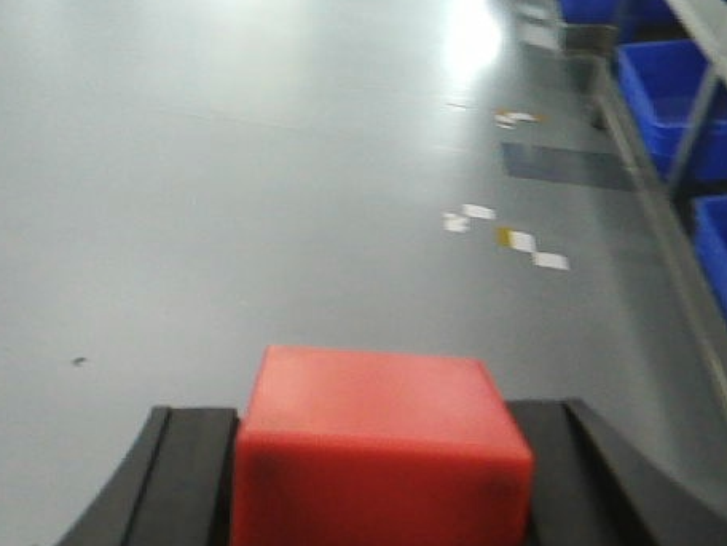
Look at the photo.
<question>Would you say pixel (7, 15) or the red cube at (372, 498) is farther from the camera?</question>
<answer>Pixel (7, 15).</answer>
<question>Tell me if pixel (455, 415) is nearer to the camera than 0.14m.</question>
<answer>Yes.</answer>
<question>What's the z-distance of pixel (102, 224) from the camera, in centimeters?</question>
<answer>175.7cm.</answer>
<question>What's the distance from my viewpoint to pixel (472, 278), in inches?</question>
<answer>67.5in.</answer>
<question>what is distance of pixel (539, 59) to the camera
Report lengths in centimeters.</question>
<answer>261.9cm.</answer>
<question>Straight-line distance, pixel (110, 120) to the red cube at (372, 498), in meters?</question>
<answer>2.158m.</answer>
